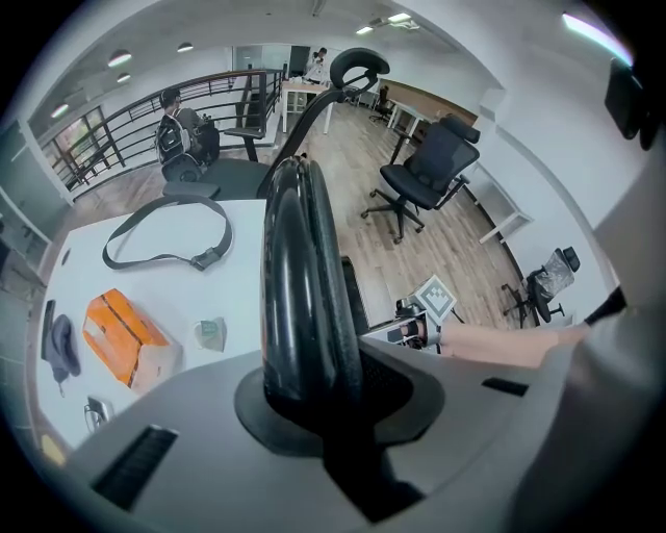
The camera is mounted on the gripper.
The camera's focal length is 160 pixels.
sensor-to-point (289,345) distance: 0.06 m
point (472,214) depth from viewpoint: 2.09 m
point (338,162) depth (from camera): 1.83 m
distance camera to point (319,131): 2.29 m
